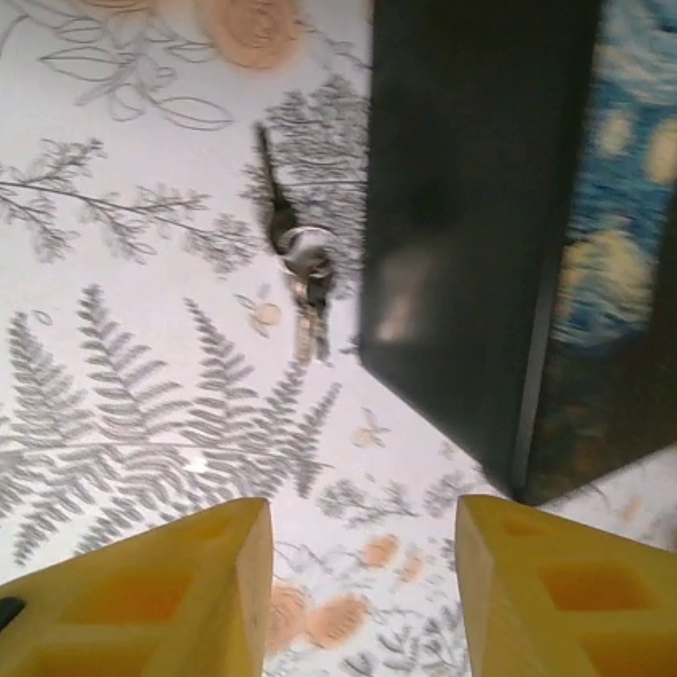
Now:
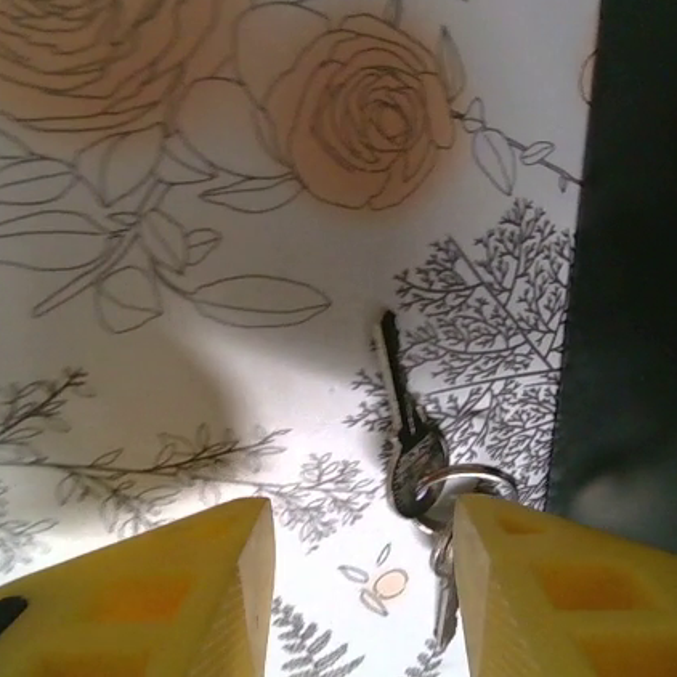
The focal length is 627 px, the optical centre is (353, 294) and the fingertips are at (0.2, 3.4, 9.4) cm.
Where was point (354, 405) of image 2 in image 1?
[246, 185]
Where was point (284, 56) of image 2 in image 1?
out of view
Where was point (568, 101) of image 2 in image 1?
[359, 21]
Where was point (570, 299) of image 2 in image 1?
[369, 138]
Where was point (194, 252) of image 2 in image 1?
[162, 80]
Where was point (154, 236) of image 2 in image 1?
[142, 68]
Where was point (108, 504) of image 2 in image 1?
[108, 227]
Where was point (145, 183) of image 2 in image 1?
[138, 39]
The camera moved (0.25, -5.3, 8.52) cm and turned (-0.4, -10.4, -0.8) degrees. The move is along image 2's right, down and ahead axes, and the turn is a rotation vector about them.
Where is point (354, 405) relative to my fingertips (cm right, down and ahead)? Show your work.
Same point in image 1: (246, 185)
Lens distortion: small
Corrected for the turn = (246, 185) rotated by (0.4, 10.4, 0.8) degrees = (362, 181)
Parallax in y = 181 - 405 = -224 px
Pixels from centre = 181 - 294 = -113 px
Depth = (focal length × move down - pixels from centre × move ahead) / parallax = (627 × (-5.3) - (-113) × 8.52) / (-224) = (-3323.1 - (-962.76)) / (-224) = -2360.34 / (-224) = 10.5 cm
Right of the camera = (x - centre x) × depth / focal length = (354 - 353) × 10.5 / 627 = 0.0 cm
Down from the camera = (y - centre y) × depth / focal length = (405 - 294) × 10.5 / 627 = 1.9 cm
From the fingertips = (right, down, depth) - fingertips = (0.0, 1.9, 10.5) - (0.2, 3.4, 9.4) = (-0.2, -1.5, 1.1) cm
If I closed now, would that point be between the fingertips? no
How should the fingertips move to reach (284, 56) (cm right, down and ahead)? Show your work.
Same point in image 1: out of view, so can't triangulate
Depth by eye ≈ 8.2 cm
Right of the camera = (x - centre x) × depth / focal length = (284 - 353) × 8.2 / 627 = -0.9 cm
Down from the camera = (y - centre y) × depth / focal length = (56 - 294) × 8.2 / 627 = -3.1 cm
From the fingertips = (right, down, depth) - fingertips = (-0.9, -3.1, 8.2) - (0.2, 3.4, 9.4) = (-1.1, -6.5, -1.2) cm
If I closed now, would that point be between the fingertips? no
